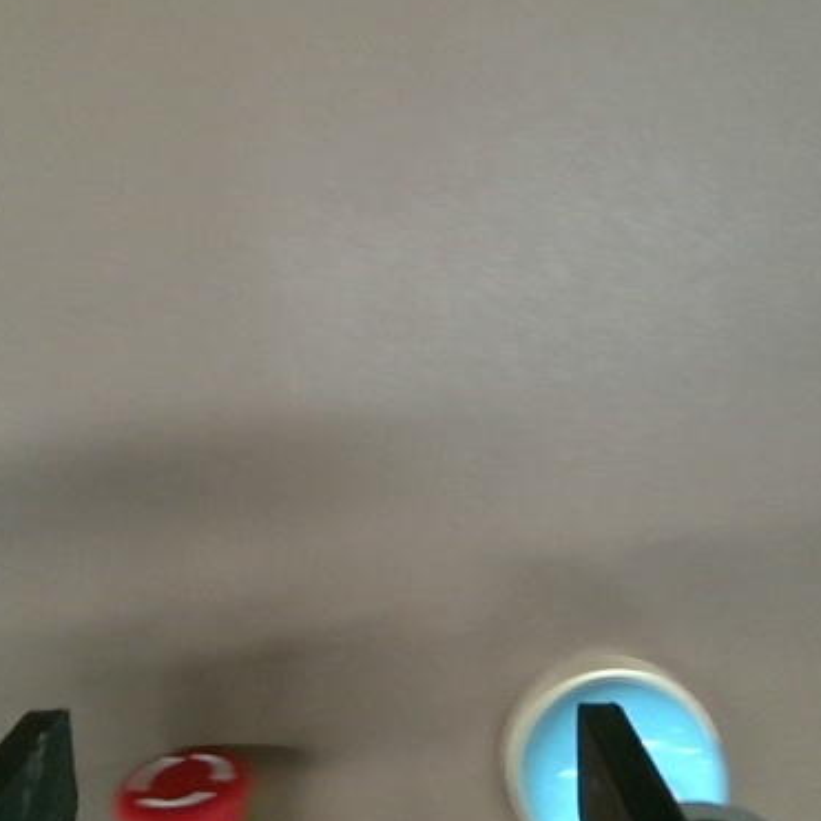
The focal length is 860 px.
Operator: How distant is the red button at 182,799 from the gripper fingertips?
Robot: roughly 10.3 cm
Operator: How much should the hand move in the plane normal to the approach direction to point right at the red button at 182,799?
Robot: left: 4.5 cm, down: 5.9 cm
